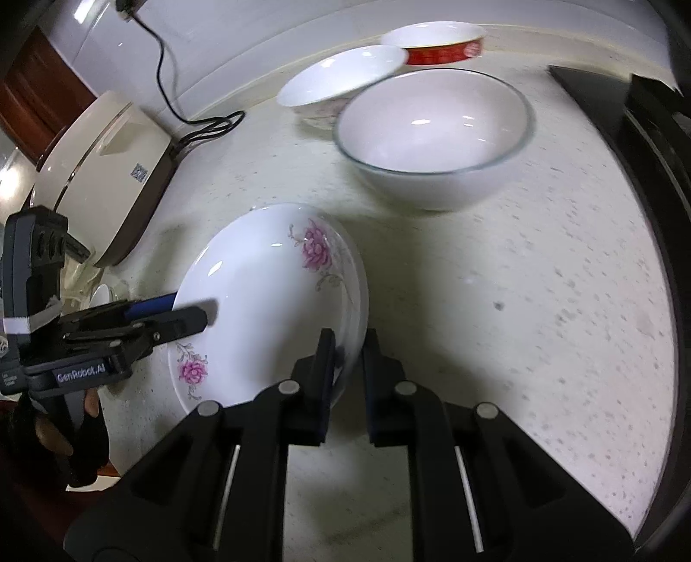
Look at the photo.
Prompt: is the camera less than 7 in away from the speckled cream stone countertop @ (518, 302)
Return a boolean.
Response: true

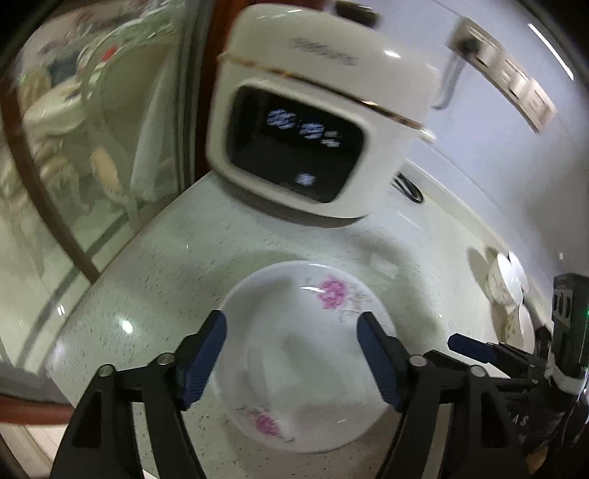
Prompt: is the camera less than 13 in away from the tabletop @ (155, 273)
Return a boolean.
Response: true

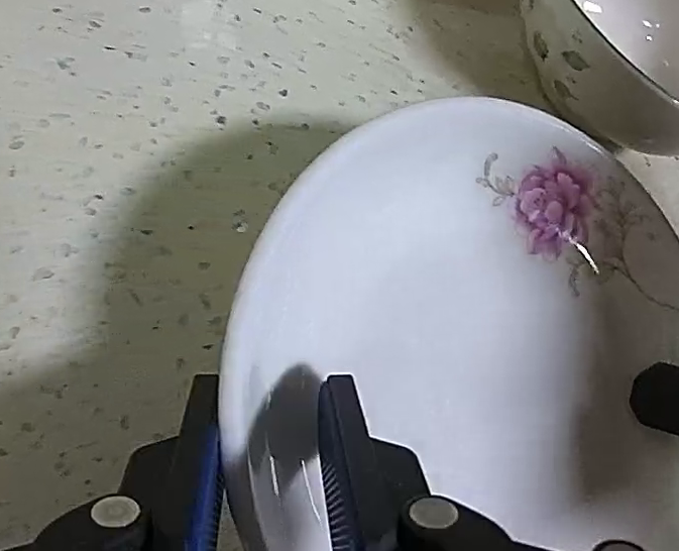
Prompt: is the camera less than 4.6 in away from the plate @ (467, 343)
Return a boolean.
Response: false

